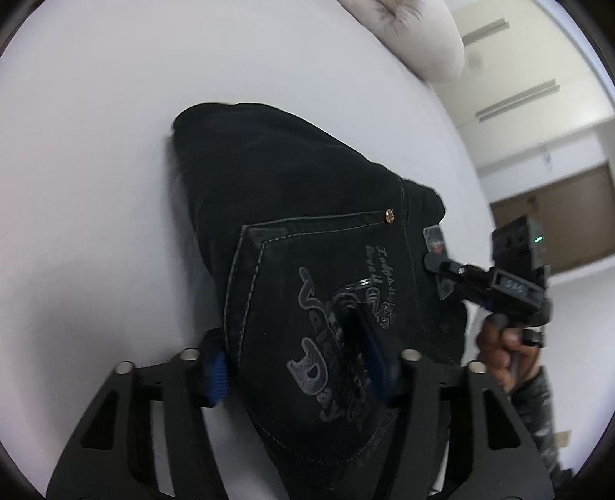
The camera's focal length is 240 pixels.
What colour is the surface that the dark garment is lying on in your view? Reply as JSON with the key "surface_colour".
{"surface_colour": "white"}

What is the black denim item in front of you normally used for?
Wearing as clothing

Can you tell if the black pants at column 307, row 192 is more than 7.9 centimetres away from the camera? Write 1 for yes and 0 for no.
1

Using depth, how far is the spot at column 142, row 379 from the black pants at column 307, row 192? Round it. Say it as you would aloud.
Eleven centimetres.

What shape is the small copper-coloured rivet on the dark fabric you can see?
The rivet is round.

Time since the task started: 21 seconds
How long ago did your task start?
21 seconds

